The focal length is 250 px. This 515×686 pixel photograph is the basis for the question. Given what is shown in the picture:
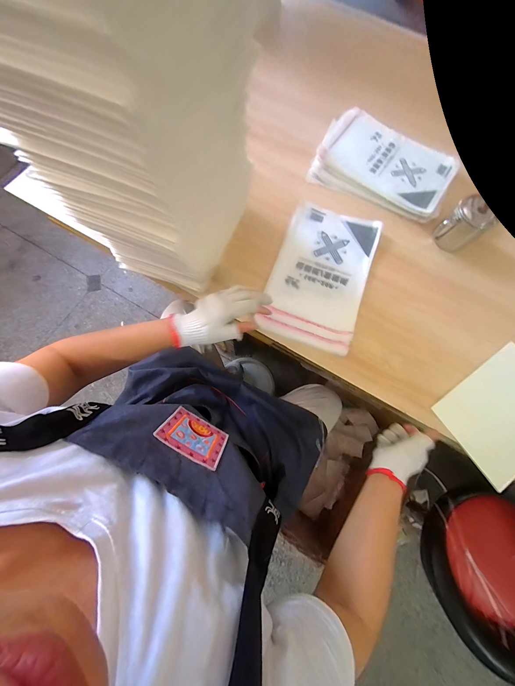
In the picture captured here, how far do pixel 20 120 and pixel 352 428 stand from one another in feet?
4.328

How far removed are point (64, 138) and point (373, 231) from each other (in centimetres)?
58.9

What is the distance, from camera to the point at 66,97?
0.612 feet

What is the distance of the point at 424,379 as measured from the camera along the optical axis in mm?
525

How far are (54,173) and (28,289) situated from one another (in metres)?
1.454

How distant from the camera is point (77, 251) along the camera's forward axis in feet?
4.772

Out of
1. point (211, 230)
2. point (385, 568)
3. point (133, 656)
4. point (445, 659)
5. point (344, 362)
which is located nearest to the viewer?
point (133, 656)

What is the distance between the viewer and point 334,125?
664 millimetres

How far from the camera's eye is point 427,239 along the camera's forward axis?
628 mm

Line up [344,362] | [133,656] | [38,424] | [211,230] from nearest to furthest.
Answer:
[133,656] → [38,424] → [211,230] → [344,362]

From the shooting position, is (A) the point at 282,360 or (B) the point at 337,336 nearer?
(B) the point at 337,336

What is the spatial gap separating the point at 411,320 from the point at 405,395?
17.9 cm

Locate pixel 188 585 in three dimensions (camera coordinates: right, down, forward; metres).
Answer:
(-0.047, 0.166, 0.171)

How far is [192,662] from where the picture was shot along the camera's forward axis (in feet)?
0.470

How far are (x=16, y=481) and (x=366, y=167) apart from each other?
0.827 metres

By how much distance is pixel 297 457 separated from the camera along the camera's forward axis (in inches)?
21.82

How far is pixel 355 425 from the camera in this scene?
117.9 cm

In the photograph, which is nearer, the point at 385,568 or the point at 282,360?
the point at 385,568

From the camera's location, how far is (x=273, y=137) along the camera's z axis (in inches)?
25.71

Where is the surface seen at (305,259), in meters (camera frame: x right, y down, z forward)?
(0.112, -0.195, 0.584)

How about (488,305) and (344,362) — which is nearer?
(344,362)

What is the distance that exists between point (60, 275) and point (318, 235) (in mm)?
1494

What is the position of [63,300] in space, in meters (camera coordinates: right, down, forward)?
(-1.059, -0.233, 1.365)
